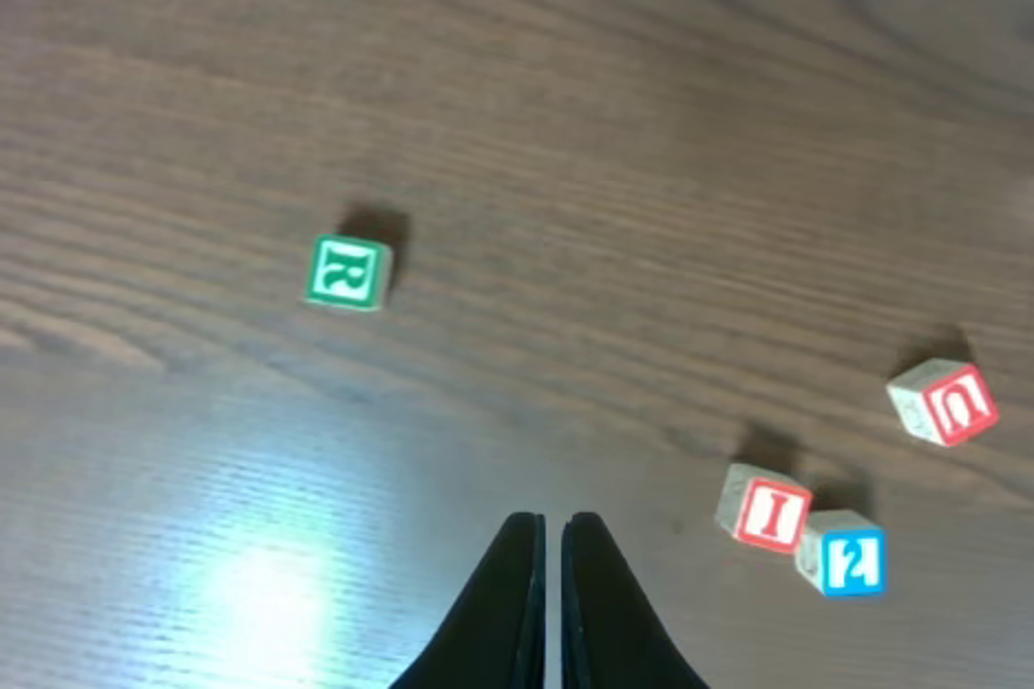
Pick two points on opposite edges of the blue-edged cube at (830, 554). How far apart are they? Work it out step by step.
Actual size ≈ 3.9 cm
Edges: (798, 554), (887, 554)
Apparent size = 887 − 798 = 89 px
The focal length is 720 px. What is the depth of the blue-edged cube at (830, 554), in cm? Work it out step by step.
Distance from the camera = focal length × actual size ÷ apparent size = 720 × 3.9 ÷ 89 = 31.6 cm
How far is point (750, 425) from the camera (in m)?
0.356
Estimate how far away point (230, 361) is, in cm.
33.8
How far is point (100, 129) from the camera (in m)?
0.334
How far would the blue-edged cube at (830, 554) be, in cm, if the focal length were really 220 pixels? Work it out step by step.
Distance from the camera = focal length × actual size ÷ apparent size = 220 × 3.9 ÷ 89 = 9.6 cm
